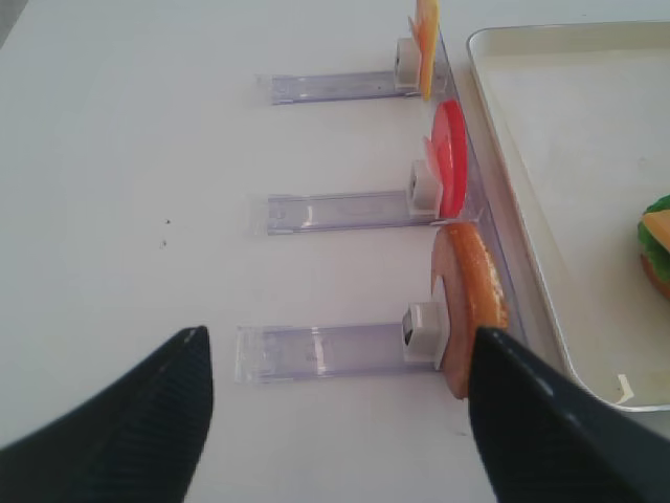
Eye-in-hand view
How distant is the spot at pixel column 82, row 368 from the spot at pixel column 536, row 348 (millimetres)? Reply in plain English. Somewhere around 289 millimetres.
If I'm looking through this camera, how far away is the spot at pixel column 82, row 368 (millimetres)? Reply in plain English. Roughly 329 millimetres.
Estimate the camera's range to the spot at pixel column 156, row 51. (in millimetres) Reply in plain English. Depth: 530 millimetres.
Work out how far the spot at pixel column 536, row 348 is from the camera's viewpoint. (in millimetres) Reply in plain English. Close to 329 millimetres.
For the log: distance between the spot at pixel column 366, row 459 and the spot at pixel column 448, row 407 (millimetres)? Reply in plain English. Just about 58 millimetres.
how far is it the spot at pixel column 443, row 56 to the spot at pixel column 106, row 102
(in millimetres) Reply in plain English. I get 325 millimetres.
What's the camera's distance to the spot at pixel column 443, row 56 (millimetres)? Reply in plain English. Somewhere near 507 millimetres.
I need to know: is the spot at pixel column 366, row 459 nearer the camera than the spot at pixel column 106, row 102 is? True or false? true
